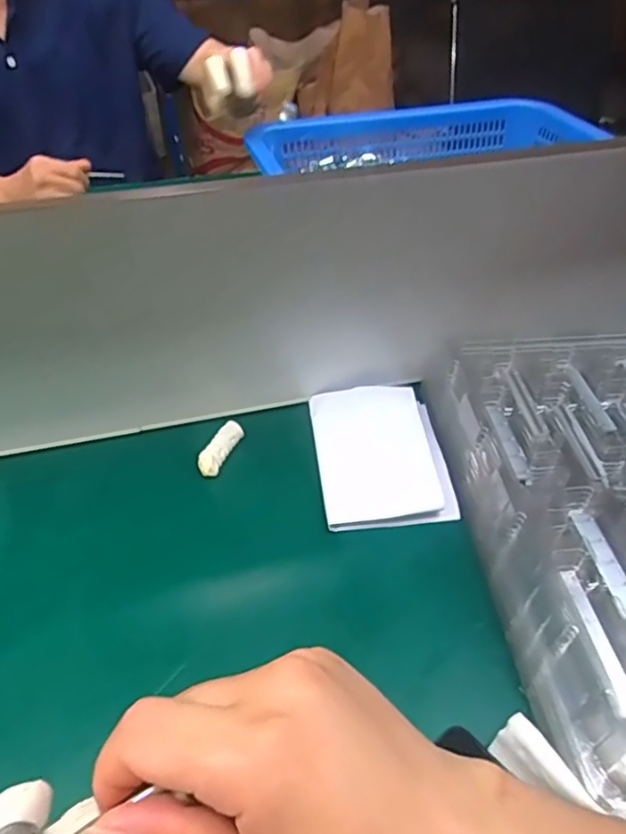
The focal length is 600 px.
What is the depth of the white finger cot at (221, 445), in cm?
53.7
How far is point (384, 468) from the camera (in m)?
0.53
